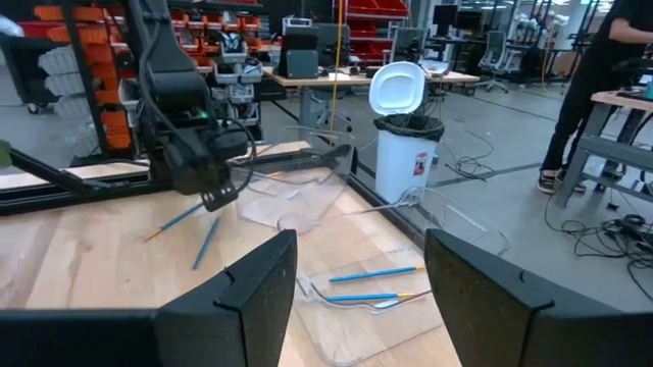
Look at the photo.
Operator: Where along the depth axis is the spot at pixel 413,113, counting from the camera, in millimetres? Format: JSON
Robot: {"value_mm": 2317}
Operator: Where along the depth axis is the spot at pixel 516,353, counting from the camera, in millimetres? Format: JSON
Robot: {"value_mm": 62}
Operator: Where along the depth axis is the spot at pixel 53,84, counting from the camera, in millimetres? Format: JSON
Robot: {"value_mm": 2328}
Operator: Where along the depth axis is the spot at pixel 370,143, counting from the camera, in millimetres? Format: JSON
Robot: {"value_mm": 3343}
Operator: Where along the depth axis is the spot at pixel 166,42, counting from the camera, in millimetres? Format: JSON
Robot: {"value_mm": 435}
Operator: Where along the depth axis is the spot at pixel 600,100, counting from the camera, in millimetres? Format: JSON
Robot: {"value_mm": 2071}
